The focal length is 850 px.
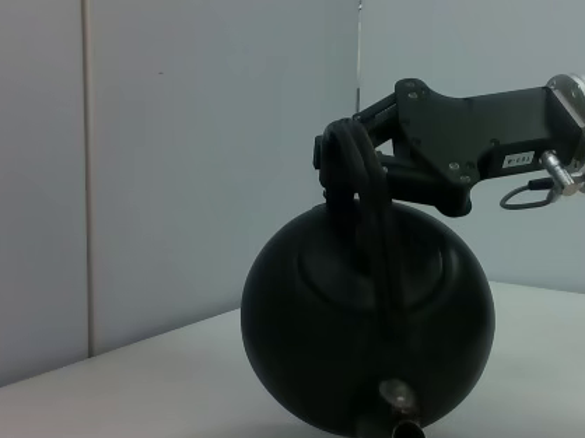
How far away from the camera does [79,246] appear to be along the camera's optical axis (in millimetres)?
625

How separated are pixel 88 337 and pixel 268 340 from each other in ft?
0.95

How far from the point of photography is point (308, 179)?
87.0 cm

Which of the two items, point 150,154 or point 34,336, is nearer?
point 34,336

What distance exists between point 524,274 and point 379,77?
0.866ft

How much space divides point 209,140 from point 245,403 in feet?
0.88

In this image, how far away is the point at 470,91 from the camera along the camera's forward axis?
88.3 cm

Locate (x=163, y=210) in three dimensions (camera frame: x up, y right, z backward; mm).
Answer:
(7, -104, -693)

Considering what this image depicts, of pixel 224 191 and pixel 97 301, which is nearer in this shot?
pixel 97 301

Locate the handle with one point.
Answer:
[351, 177]

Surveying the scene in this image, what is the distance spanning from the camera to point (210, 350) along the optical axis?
0.65m

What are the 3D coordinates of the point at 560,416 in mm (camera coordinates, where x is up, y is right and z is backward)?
(-121, 165, -520)

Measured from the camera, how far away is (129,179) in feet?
2.16

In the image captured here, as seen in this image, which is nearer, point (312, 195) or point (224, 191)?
point (224, 191)

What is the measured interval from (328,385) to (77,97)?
33.0cm

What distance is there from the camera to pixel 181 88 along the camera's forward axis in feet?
2.29

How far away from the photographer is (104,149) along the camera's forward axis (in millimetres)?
635

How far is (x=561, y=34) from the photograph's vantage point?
0.83 metres
